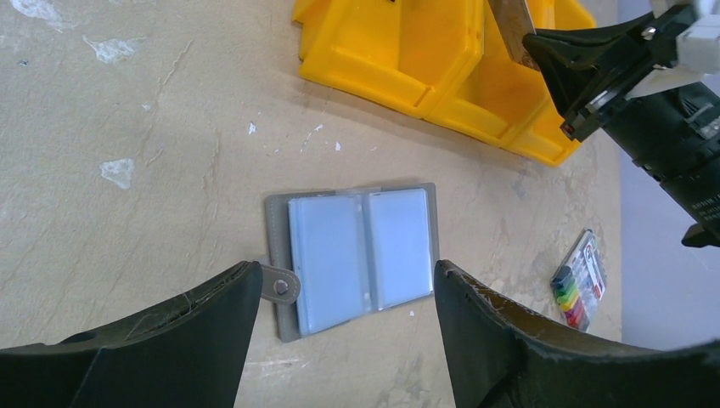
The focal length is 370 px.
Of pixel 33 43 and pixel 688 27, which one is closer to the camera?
pixel 688 27

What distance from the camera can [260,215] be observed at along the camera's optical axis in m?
0.253

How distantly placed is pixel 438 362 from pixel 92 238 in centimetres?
30.0

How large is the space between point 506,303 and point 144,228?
0.201 meters

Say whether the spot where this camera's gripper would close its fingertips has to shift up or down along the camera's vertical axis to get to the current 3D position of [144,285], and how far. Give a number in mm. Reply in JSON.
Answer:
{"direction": "down", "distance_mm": 20}

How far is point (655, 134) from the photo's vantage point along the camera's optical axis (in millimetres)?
231

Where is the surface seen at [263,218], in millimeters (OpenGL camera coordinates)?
(-71, -7, -254)

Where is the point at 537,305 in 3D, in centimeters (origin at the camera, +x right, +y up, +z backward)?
(22.2, -12.7, -46.9)

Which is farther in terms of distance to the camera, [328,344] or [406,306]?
[406,306]

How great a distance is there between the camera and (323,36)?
232 millimetres

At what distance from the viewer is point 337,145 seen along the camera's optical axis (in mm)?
294

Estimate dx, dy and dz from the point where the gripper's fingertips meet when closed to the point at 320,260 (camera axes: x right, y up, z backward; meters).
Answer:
(-0.025, -0.013, -0.117)

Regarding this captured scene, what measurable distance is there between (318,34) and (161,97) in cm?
10.4

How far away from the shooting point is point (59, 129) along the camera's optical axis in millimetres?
189

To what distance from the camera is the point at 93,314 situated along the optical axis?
193mm

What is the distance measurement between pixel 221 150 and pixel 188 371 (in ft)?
0.587

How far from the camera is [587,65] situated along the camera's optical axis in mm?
234

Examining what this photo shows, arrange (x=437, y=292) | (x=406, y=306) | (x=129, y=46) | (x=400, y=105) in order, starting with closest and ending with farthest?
(x=437, y=292) → (x=129, y=46) → (x=400, y=105) → (x=406, y=306)

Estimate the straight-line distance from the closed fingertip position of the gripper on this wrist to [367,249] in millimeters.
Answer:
147

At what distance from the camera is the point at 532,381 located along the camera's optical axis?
64mm

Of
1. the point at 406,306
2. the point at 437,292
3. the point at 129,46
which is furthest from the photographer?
the point at 406,306

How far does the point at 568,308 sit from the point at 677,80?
37.5 centimetres

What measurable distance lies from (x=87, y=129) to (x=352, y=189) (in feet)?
0.583

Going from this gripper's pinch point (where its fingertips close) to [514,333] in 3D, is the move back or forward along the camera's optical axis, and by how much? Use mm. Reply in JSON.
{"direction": "back", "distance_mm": 72}

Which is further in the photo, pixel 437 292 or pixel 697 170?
pixel 697 170

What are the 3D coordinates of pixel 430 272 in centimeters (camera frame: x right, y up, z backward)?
(5.9, -5.8, -32.7)

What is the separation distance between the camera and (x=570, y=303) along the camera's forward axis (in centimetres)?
49.5
